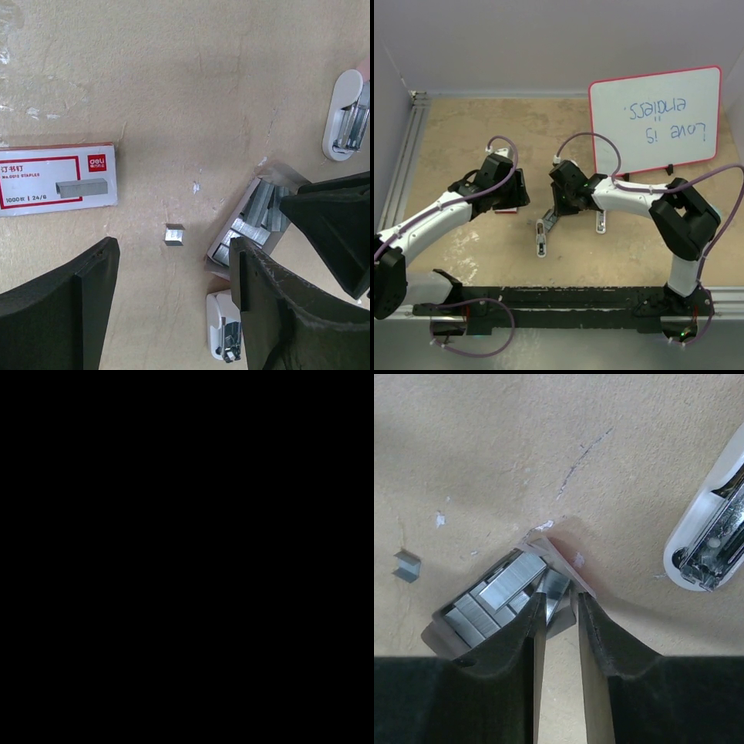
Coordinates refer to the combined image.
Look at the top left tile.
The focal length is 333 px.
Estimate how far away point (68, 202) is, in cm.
19.0
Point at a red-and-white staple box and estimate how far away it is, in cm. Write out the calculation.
Location: (51, 179)
Edge pixels: (47, 147), (51, 212)
Apparent span = sqrt((51 - 47)^2 + (212 - 147)^2) = 65 px
Physical span ≈ 3.7 cm
Depth = focal length * physical span / apparent span = 333 * 3.7 / 65 = 19.0 cm
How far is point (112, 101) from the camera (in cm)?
19.9
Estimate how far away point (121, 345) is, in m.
0.243
